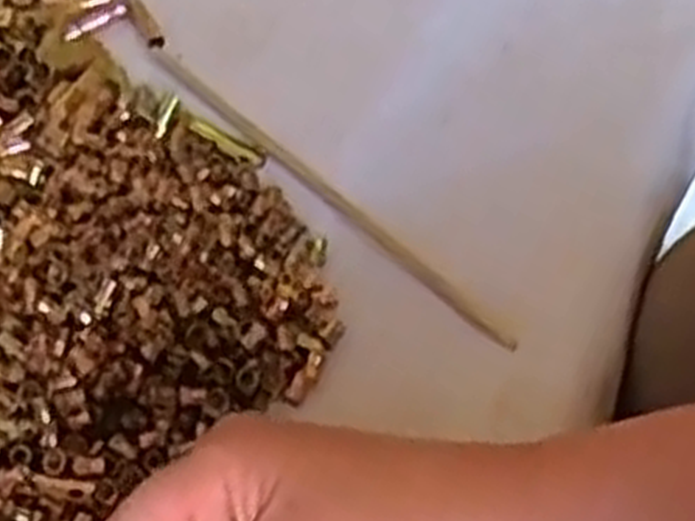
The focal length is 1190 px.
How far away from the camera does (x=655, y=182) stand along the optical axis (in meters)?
0.512

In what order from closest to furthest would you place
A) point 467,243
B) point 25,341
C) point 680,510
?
1. point 680,510
2. point 25,341
3. point 467,243

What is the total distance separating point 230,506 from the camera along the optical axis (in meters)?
0.325

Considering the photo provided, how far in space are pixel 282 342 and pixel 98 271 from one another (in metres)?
0.076

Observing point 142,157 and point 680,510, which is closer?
point 680,510

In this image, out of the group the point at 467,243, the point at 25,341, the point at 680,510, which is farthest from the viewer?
the point at 467,243

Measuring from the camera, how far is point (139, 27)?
1.825ft

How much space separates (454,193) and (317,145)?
63 mm

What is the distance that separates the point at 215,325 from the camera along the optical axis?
459mm

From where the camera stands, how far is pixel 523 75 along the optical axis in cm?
52.8

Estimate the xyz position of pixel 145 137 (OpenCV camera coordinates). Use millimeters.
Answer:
(-86, -52, 502)

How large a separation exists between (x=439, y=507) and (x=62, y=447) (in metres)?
0.174

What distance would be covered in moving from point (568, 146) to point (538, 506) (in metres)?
0.230

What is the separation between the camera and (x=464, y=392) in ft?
1.499

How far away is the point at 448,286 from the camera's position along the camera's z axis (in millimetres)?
477

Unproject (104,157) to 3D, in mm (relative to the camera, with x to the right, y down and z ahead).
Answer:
(-101, -43, 490)

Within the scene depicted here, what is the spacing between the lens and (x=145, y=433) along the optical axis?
445mm

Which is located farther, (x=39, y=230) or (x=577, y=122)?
(x=577, y=122)

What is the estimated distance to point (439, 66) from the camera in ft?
1.710

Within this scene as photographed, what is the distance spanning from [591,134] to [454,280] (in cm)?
9.7

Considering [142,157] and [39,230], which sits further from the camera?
[142,157]

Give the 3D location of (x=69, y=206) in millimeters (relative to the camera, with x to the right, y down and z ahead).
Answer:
(-110, -21, 466)

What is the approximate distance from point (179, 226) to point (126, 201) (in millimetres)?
23
